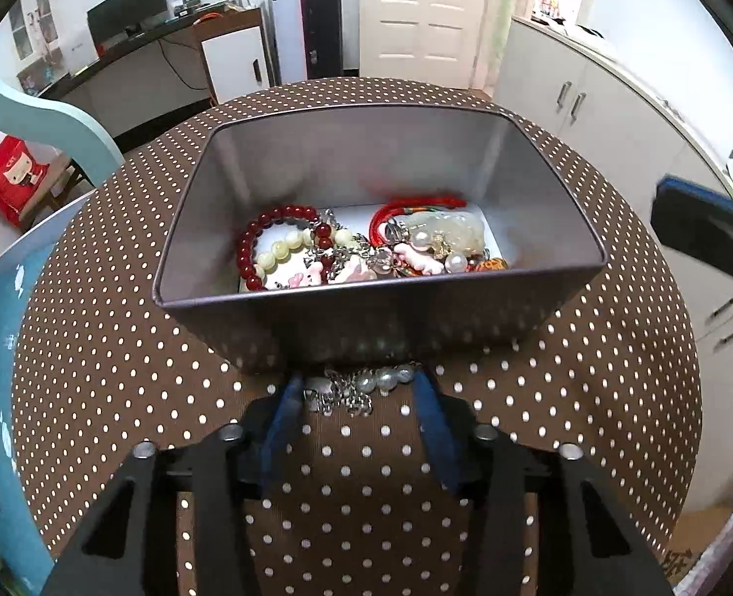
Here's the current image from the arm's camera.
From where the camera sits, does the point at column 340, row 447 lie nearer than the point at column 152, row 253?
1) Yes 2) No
1)
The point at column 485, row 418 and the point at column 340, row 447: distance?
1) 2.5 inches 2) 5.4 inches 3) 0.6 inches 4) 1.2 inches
1)
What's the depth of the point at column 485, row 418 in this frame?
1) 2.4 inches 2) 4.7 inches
2)
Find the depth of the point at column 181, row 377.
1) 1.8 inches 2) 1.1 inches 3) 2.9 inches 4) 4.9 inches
4)
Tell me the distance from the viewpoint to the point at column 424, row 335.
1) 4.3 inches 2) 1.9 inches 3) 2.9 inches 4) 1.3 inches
1)
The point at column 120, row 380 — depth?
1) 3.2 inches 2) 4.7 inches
2)
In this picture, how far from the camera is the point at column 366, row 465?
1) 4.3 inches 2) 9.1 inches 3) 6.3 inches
1)
